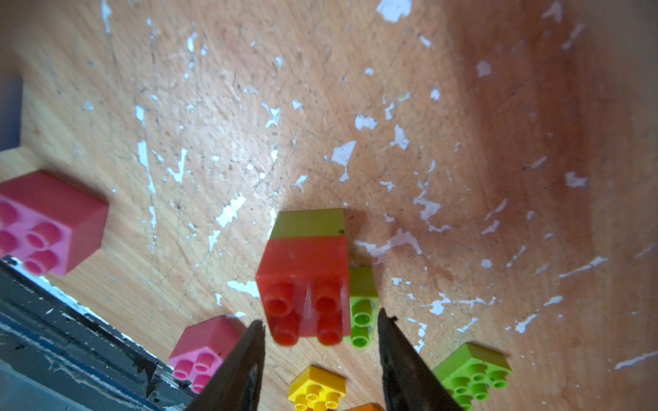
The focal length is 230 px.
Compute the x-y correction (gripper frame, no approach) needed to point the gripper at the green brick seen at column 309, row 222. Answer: left by 0.3 inches, then up by 1.4 inches
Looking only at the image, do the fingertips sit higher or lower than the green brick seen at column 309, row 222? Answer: lower
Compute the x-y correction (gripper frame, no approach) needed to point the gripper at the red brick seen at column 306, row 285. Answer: left by 0.2 inches, then up by 1.2 inches
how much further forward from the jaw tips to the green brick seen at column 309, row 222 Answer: 0.9 inches
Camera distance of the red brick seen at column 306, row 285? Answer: 3.0 inches
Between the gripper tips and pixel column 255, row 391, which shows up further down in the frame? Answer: pixel column 255, row 391
